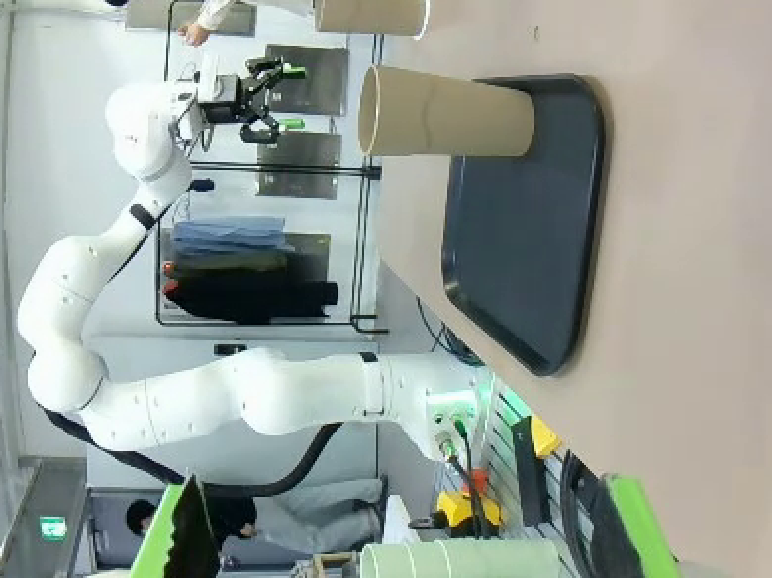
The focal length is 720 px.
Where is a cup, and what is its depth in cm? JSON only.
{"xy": [412, 113], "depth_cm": 62.3}
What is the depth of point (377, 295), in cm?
467.7
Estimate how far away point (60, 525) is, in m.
4.37
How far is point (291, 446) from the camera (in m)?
4.66
